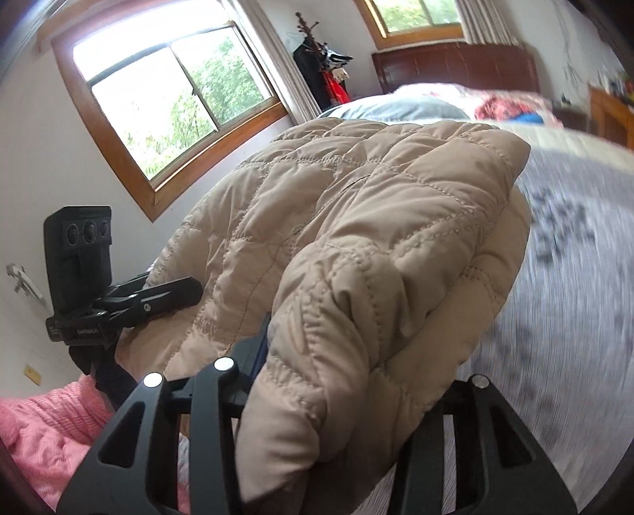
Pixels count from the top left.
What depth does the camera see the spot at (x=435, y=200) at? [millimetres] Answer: Around 69 mm.
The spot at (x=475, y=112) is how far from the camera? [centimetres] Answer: Estimated at 118.5 cm.
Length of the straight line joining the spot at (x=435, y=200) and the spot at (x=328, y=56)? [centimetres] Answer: roughly 243.1 cm
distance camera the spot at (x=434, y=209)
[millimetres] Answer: It's 67 mm away.
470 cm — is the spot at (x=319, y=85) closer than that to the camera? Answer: Yep
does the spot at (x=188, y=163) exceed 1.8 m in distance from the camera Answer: Nope
